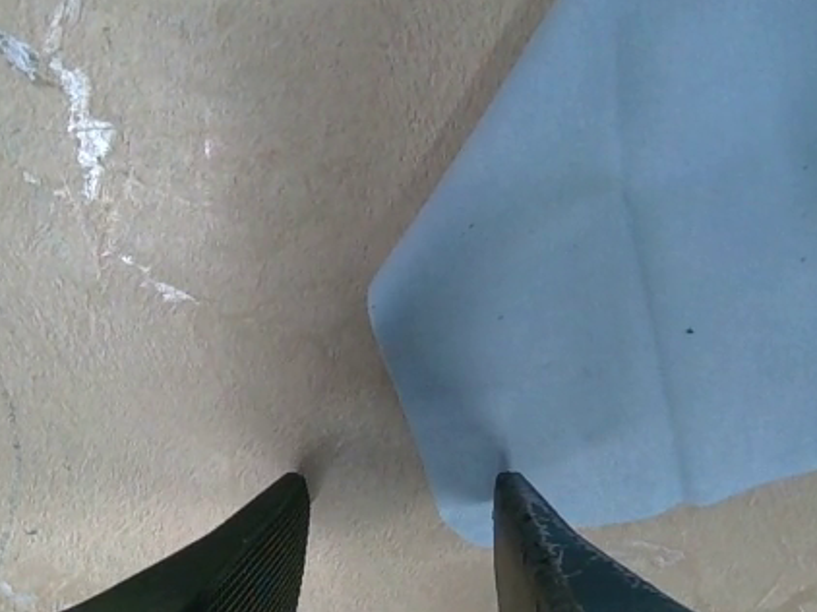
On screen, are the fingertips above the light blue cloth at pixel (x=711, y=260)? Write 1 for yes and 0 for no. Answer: 0
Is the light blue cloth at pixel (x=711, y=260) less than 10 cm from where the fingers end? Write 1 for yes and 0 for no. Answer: 1
